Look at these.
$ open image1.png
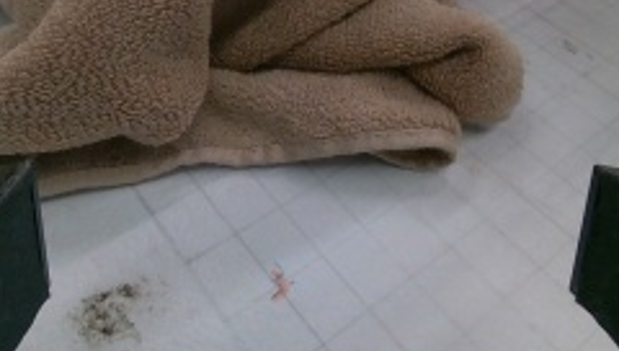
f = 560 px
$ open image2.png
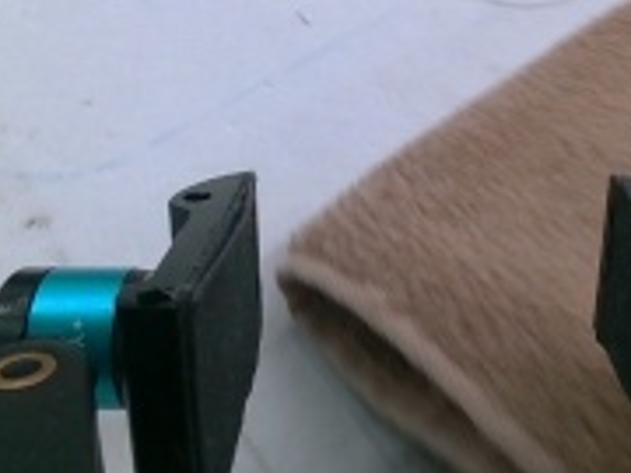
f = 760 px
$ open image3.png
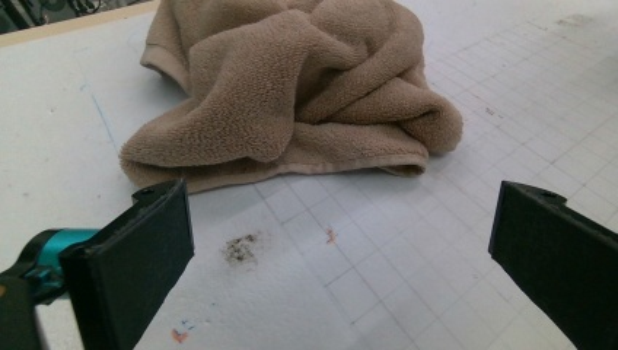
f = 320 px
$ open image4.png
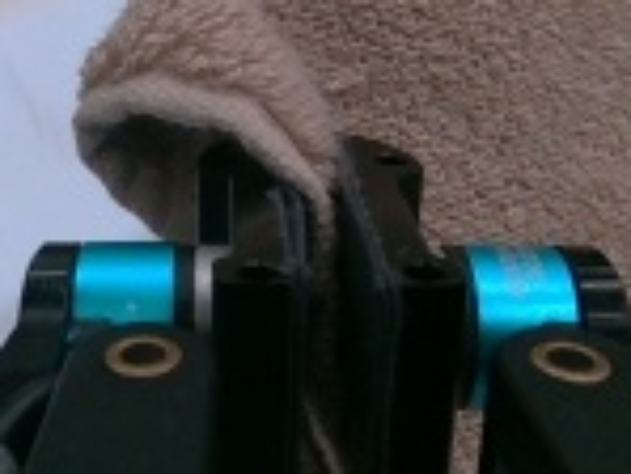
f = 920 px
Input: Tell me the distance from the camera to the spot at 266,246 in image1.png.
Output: I'd say 7.6 inches.
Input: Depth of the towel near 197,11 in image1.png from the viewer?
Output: I'd say 6.9 inches.
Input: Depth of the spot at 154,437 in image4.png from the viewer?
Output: The spot at 154,437 in image4.png sits about 2.5 inches away.
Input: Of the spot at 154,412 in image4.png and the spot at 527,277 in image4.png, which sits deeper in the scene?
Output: Farther: the spot at 527,277 in image4.png
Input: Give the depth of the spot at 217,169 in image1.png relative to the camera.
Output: Estimated at 8.3 inches.
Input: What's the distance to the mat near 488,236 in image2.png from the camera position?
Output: Estimated at 5.6 inches.
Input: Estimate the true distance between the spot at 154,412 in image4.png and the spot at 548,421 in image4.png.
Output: Estimated: 1.1 inches.
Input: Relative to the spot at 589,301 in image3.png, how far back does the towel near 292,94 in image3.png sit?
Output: It's 5.2 inches farther away.
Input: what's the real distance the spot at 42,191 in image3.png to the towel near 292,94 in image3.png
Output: My estimate is 7.1 inches.
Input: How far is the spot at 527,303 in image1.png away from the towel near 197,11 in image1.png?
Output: About 5.7 inches, straight-line.
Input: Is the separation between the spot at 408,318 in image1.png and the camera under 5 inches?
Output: no
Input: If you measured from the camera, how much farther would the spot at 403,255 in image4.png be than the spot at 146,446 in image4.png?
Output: The gap is 0.9 inches.
